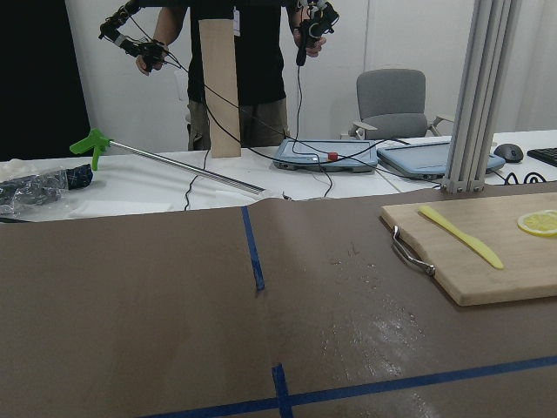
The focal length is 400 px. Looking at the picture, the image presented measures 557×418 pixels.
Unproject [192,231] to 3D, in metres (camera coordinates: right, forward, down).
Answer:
(-0.131, 0.615, 0.030)

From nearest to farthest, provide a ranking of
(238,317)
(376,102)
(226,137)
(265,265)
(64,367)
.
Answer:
(64,367) → (238,317) → (265,265) → (226,137) → (376,102)

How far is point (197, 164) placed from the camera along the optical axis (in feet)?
3.996

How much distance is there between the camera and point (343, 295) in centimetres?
46.8

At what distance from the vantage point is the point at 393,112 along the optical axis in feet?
7.633

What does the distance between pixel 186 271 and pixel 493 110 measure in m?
0.545

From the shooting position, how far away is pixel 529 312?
43.6 centimetres

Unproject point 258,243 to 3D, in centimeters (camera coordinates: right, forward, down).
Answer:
(-3.0, 57.7, 4.6)

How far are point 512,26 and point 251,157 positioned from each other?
0.805m

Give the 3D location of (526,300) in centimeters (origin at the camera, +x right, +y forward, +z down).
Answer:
(27.9, 45.4, 10.1)

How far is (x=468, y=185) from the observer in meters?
0.711

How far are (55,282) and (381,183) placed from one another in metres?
0.801

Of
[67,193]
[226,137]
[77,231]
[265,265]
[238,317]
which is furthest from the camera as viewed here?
[226,137]

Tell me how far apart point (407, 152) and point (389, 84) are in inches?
47.79

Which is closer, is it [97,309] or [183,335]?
[183,335]

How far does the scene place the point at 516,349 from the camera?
388 mm

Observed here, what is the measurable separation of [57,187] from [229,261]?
2.076 feet

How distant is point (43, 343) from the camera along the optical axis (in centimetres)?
40.6

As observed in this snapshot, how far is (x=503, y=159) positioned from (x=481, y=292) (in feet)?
2.698

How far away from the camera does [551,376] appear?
358mm

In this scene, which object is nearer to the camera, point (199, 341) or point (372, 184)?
point (199, 341)

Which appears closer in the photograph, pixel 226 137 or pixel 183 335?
pixel 183 335

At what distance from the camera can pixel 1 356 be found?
0.390 m
